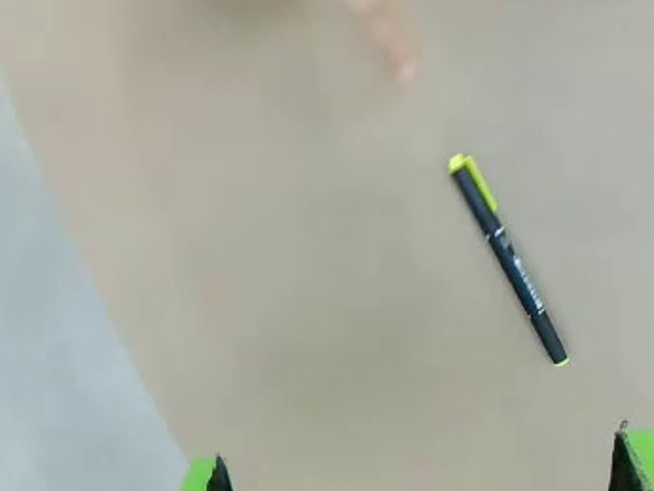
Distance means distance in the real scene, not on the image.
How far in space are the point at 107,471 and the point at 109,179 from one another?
1199 millimetres

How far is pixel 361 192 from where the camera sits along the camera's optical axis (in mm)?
390

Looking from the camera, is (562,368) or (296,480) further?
(296,480)

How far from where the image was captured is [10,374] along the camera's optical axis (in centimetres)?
144.6

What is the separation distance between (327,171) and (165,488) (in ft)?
3.972

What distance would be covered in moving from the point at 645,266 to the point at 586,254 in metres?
0.037

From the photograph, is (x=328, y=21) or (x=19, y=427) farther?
(x=19, y=427)

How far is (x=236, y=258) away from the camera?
40.6 centimetres

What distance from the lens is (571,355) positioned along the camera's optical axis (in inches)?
14.89

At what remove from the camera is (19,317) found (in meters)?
1.426

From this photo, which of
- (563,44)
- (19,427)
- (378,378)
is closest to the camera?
(563,44)

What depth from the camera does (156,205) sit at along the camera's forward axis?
1.352 feet

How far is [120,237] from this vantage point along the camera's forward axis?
41.8cm

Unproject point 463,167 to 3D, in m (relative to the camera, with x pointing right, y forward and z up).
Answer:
(0.075, 0.372, 0.043)

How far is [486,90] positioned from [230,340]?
0.693 ft

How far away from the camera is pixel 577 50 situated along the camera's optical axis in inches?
14.27

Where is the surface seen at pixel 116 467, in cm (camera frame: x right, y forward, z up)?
(-47.0, 141.9, -48.7)

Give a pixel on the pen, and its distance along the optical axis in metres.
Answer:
(510, 258), 0.371 metres
